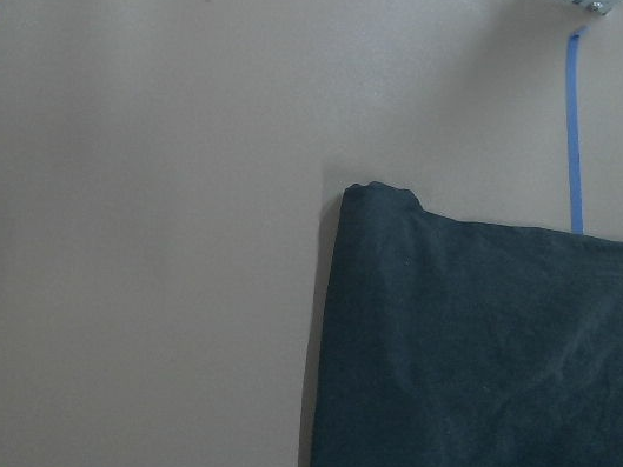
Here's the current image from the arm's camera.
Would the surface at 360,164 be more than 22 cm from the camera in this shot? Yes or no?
yes
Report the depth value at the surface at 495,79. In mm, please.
396 mm from the camera.
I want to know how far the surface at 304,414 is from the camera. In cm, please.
Its depth is about 29.8 cm.
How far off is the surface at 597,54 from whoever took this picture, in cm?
The surface at 597,54 sits about 43.5 cm away.
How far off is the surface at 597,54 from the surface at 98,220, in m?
The distance is about 0.393 m.
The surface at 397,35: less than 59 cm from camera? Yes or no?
yes
